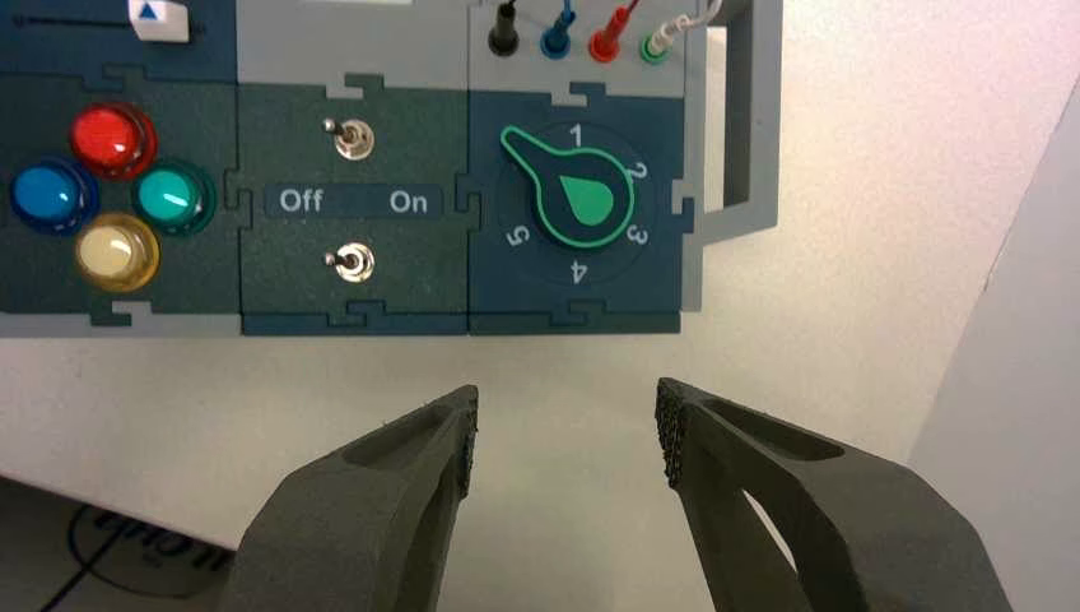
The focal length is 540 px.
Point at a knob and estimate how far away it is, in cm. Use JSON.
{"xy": [113, 137], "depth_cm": 21.7}
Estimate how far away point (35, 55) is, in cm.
22.1
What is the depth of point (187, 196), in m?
0.222
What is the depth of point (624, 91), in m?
0.245
